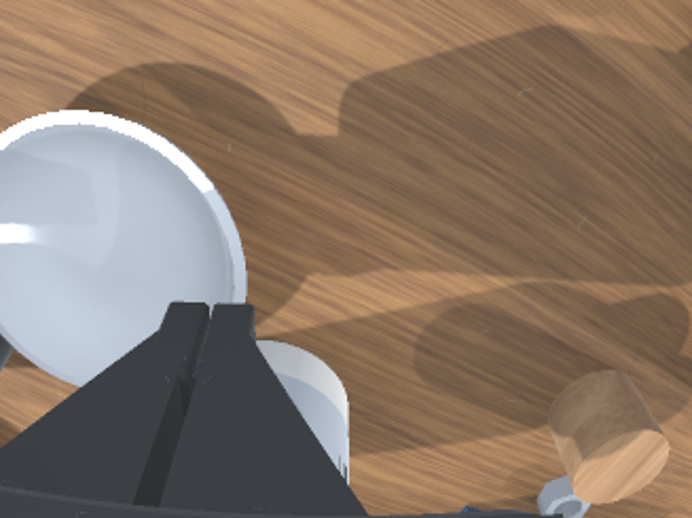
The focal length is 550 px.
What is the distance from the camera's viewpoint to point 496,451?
0.188 m

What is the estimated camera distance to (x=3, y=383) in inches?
6.86

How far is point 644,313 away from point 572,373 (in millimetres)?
32

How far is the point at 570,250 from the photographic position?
0.498 feet

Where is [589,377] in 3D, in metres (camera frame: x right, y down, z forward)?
(0.083, 0.039, 0.171)

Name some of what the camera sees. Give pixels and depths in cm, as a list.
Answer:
- cylinder [606, 436]: 14.8 cm
- bowl [92, 237]: 14.4 cm

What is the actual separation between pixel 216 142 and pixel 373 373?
8.5 cm

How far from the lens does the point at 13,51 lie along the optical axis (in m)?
0.123

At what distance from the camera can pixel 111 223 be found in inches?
5.59

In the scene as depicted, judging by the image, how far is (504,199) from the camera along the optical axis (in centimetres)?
14.5

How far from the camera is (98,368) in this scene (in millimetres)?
148

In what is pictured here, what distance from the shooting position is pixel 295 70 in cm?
12.9

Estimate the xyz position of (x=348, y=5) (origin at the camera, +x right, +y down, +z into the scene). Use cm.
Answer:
(0.1, -6.1, 12.2)
